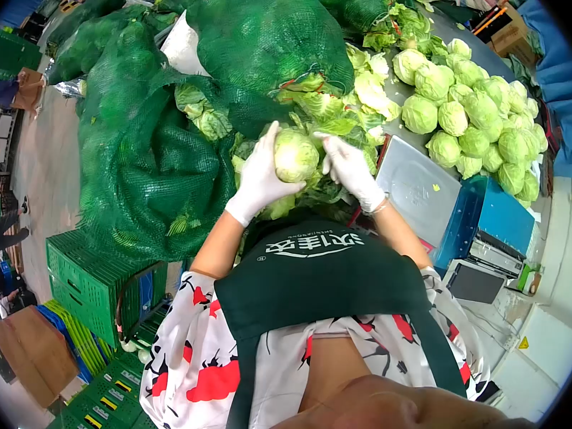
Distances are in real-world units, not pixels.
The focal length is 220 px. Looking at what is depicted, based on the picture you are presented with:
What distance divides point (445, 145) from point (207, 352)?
0.752 m

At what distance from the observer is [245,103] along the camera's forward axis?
0.435 meters

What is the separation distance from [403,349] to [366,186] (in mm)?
273

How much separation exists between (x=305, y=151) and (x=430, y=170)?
408mm

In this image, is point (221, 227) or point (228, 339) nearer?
point (228, 339)

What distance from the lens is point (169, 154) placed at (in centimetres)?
46.8

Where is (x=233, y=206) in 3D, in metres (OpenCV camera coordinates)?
(-0.095, -0.015, 0.390)

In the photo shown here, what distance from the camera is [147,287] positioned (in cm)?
98.6

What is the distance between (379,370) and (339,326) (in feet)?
0.207

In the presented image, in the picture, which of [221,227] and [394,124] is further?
[394,124]

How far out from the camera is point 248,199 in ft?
1.234

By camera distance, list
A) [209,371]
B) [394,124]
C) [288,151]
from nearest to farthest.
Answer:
[209,371] → [288,151] → [394,124]

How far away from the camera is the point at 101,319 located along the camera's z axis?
654mm

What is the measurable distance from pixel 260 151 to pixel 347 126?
0.627ft

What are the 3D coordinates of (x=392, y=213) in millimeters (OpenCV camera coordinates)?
(192, -2, 365)

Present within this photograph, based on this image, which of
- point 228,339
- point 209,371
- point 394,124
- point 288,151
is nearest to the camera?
point 209,371

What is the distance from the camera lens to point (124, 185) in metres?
0.324

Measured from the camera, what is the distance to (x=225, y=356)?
0.610 feet

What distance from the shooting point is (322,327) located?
192mm

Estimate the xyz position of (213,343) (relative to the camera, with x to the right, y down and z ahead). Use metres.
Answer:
(-0.075, 0.137, 0.195)

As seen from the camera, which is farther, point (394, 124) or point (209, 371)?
point (394, 124)

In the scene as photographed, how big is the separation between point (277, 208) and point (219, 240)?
25.3 cm

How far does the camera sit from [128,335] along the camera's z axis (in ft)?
2.442
